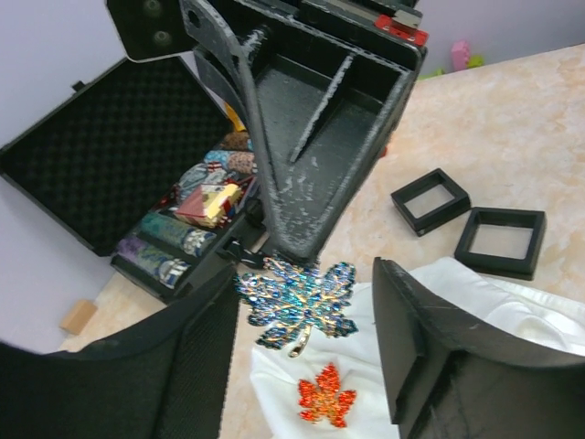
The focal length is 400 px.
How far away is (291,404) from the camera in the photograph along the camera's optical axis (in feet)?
1.030

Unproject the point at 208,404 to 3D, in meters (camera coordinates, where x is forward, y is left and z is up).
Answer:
(0.101, 0.021, -0.047)

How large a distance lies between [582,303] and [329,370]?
211 mm

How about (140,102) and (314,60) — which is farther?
(140,102)

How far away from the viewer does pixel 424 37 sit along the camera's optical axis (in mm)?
142

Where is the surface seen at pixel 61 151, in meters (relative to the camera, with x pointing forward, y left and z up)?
(0.598, 0.342, 0.101)

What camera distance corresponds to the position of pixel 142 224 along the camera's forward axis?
25.61 inches

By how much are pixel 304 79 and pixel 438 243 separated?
0.319 m

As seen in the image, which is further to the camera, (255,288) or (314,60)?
(314,60)

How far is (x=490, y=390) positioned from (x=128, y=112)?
2.260ft

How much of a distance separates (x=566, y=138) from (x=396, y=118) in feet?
1.317

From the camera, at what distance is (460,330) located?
0.081m

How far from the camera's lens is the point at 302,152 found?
0.144 m

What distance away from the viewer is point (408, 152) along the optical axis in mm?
561

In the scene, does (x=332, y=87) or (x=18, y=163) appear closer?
(x=332, y=87)

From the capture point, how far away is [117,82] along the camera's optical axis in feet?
2.078

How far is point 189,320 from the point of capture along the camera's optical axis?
90 mm
